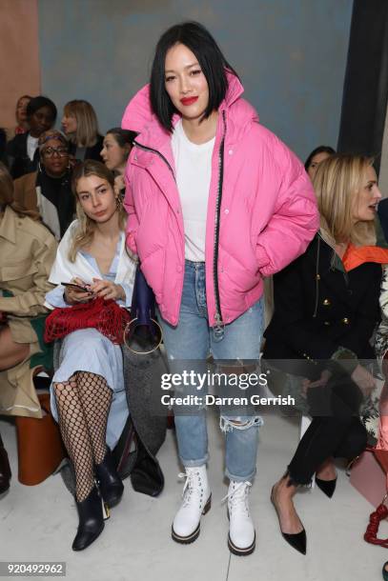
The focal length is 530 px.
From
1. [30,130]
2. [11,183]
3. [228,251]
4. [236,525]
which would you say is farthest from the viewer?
[30,130]

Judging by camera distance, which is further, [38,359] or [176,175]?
[38,359]

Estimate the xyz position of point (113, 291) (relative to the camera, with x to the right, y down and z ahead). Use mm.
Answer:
(-307, 5, 2024)

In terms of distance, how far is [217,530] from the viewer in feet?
6.31

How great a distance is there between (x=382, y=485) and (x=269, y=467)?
48 centimetres

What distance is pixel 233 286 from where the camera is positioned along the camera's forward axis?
1589 millimetres

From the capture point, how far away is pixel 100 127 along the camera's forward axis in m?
5.31

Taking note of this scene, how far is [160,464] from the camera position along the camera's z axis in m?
2.33

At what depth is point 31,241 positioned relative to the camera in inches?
87.5

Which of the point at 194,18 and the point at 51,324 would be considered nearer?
the point at 51,324

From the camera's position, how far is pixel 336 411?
1886 mm

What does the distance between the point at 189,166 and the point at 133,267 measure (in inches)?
24.8

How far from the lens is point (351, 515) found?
6.60 feet

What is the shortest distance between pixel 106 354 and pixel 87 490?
486 millimetres

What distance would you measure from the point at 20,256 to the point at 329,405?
4.48 ft

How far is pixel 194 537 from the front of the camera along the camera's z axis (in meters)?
1.87

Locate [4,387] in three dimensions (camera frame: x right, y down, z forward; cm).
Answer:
(-79, 40, 220)

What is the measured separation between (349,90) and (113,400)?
3.68m

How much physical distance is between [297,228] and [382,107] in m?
2.57

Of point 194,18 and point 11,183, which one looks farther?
point 194,18

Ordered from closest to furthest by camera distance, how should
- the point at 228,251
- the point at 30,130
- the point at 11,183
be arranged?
the point at 228,251 < the point at 11,183 < the point at 30,130

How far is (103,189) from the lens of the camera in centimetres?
213

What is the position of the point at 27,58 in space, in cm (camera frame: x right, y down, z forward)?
(-167, -233, 530)
